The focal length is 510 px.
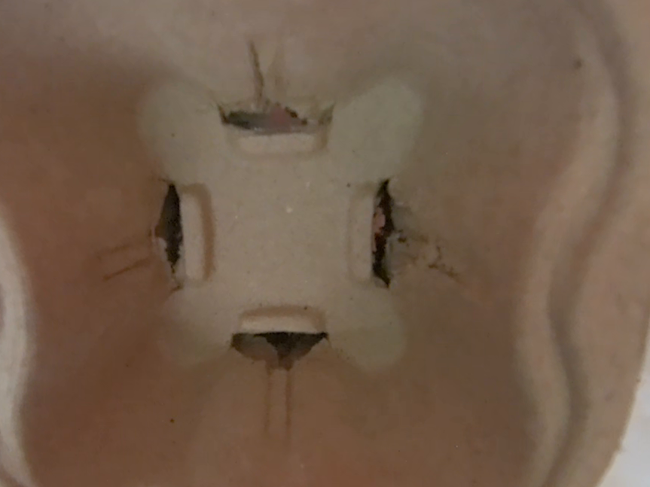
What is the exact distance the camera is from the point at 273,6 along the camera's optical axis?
0.07m

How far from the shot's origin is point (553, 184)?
0.07 m

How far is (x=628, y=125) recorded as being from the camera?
6.8cm

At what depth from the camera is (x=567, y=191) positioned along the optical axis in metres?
0.07

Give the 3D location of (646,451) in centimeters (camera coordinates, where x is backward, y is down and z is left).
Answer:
(-16.1, 6.1, -9.8)

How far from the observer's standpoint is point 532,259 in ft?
0.24

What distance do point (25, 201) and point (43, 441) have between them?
0.121 feet

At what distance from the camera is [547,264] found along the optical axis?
0.07 meters

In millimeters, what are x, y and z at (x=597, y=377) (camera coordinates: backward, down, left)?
(-73, 18, -38)

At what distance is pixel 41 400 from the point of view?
0.08m

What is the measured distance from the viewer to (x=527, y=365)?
0.08 meters

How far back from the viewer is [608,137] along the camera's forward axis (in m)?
0.07

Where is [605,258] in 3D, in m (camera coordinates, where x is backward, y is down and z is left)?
(-0.070, 0.002, -0.036)

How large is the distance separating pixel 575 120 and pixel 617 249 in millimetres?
16
